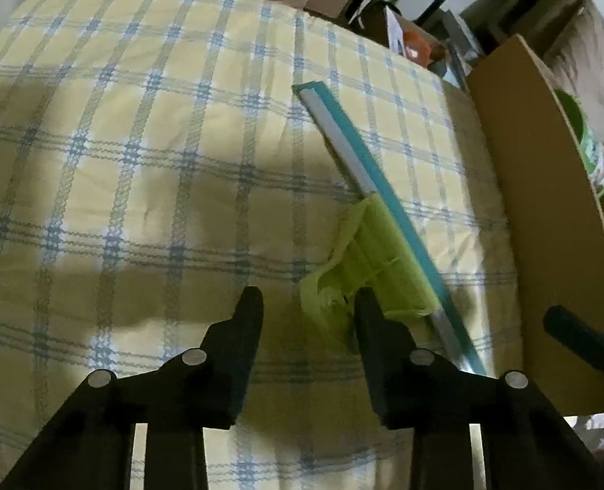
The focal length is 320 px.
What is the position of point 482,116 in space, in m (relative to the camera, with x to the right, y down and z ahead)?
(0.192, -0.132, 0.283)

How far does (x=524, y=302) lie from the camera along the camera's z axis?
0.224 meters

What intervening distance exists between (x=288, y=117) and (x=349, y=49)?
0.104 metres

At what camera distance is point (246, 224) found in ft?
0.488

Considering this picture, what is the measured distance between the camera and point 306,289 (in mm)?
148

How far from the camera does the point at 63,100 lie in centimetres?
12.2

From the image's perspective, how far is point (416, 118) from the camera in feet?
0.762

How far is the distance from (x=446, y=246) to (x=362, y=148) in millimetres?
88

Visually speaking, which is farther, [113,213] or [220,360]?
[113,213]

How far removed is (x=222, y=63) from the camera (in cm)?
16.8

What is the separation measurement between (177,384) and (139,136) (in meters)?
0.119

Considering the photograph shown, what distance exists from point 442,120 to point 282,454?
274 mm

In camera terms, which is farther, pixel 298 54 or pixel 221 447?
pixel 298 54

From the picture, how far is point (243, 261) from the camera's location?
14.3cm

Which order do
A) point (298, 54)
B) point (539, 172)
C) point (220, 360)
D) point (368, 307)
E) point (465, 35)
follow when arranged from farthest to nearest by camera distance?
point (465, 35) > point (539, 172) > point (298, 54) > point (368, 307) > point (220, 360)

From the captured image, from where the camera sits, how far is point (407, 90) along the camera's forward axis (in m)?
0.239

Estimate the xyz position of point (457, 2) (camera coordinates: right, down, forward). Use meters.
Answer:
(0.510, -0.774, 0.735)

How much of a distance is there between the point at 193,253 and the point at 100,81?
0.361 ft

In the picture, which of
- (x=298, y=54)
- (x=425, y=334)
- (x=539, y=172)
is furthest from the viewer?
(x=539, y=172)

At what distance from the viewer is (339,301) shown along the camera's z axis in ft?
0.496

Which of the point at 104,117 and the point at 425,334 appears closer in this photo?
the point at 104,117

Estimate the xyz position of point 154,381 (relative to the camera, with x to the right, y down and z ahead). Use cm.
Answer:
(-3.9, 3.6, 7.3)

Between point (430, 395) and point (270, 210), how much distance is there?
0.371ft
